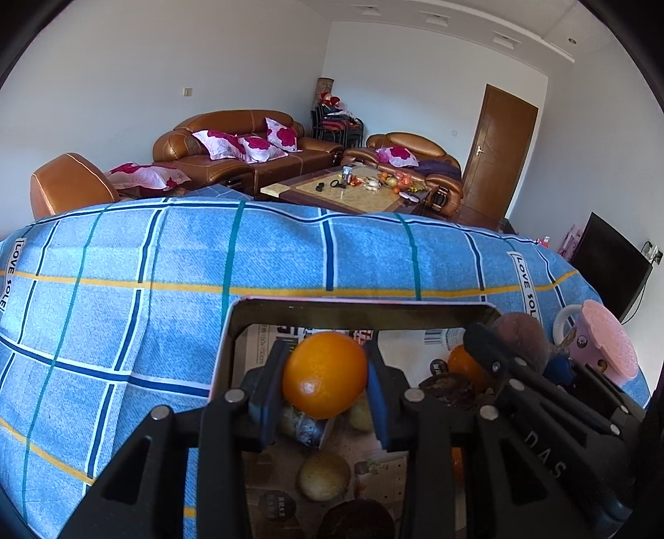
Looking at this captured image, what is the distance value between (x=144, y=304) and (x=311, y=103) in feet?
13.910

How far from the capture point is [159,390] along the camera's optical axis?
5.03 inches

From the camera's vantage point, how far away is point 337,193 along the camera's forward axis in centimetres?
136.9

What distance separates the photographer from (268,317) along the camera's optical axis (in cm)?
16.0

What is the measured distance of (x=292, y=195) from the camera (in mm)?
1279

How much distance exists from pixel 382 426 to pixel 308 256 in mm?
142

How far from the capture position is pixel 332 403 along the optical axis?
9.1cm

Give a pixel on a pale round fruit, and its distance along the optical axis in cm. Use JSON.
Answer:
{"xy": [325, 476], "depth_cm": 9.2}

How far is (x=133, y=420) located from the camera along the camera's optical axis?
0.105 meters

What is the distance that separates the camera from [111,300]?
15.3 cm

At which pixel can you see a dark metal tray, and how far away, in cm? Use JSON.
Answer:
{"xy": [361, 311], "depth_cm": 16.8}

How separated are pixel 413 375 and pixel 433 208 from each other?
9.649 feet

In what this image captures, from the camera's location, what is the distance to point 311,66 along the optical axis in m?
2.815

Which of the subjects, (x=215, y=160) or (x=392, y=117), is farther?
(x=392, y=117)

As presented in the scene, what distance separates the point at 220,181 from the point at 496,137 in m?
3.769

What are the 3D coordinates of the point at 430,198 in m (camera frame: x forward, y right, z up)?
(2.646, 1.226, 0.982)

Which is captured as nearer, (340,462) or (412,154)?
(340,462)

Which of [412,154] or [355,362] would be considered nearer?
[355,362]

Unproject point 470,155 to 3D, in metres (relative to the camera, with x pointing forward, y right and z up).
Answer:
(3.010, 2.197, 1.936)

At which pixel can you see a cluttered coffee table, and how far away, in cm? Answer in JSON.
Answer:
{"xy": [353, 191], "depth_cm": 144.7}
